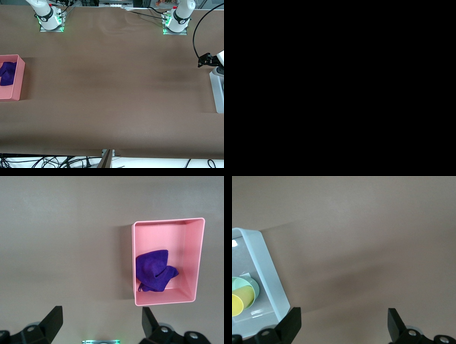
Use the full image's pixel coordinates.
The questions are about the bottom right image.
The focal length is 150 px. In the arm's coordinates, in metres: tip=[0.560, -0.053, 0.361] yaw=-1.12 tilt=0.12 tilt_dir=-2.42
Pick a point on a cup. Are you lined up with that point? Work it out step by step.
Cup: pixel (240, 302)
Spot straight below the gripper: (348, 251)
Offset right in the picture ≈ -0.330 m
Offset up in the picture ≈ -0.131 m
Picture right, in the arm's axes = (cos(yaw), sin(yaw)) = (cos(-1.12), sin(-1.12)) = (0.436, -0.900)
Picture up, in the arm's axes = (-sin(yaw), cos(yaw)) = (0.900, 0.436)
Move = offset right × picture right + offset up × picture up = -0.330 × (0.436, -0.900) + (-0.131) × (0.900, 0.436) = (-0.262, 0.240) m
New position = tip + move = (0.560, -0.053) + (-0.262, 0.240) = (0.298, 0.187) m
Length of the move = √((-0.262)² + 0.240²) = 0.355 m
Lined up (within 0.02 m)? 0.355 ≥ 0.02, so no
